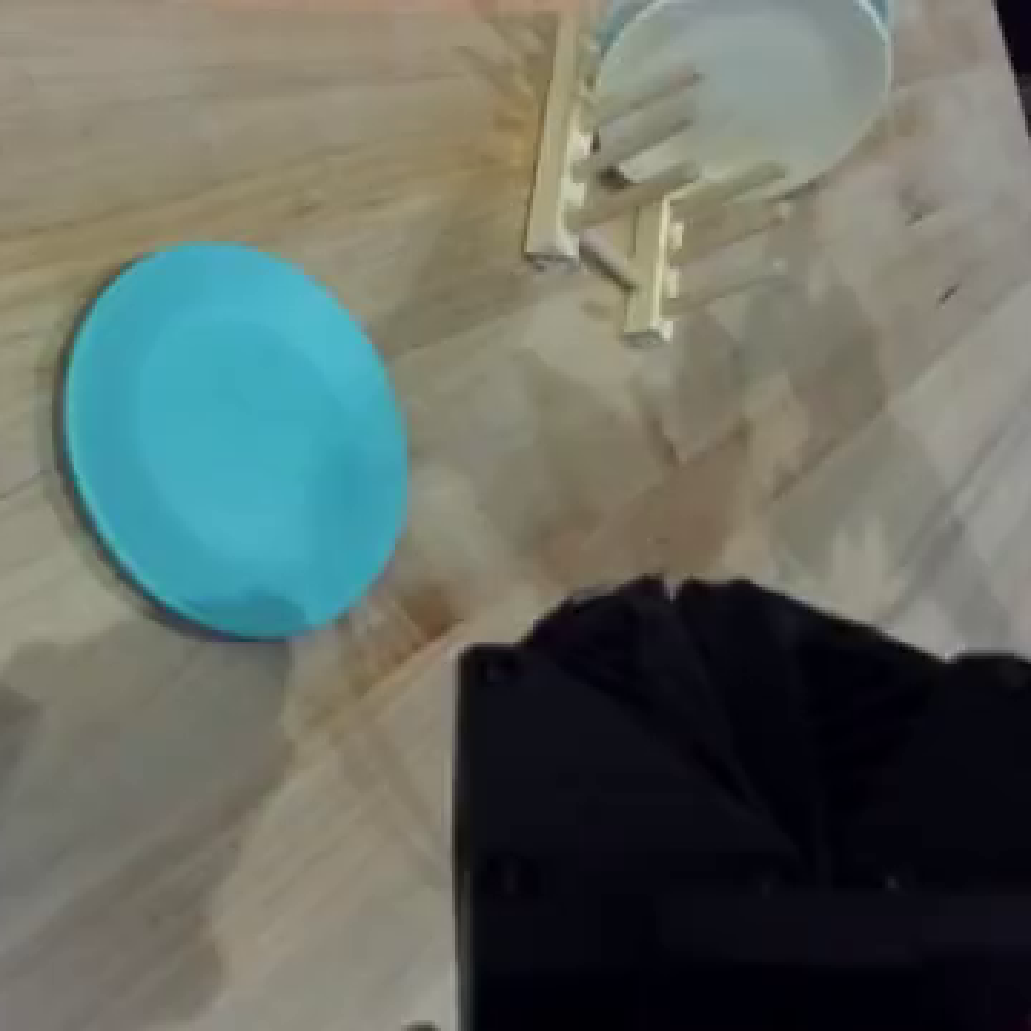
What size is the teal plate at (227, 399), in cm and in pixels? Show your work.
Real size ≈ 11.3 cm
Opposite edges: (170, 249), (297, 632)
Apparent size = √((297 − 170)² + (632 − 249)²) = 404 px
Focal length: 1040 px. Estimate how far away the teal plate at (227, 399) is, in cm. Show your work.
Distance = focal length × real size / apparent size = 1040 × 11.3 / 404 = 29.1 cm
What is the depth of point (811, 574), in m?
0.540
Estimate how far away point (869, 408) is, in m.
0.624
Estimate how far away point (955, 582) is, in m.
0.678
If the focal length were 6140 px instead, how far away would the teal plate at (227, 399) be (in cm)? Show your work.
Distance = focal length × real size / apparent size = 6140 × 11.3 / 404 = 171.7 cm
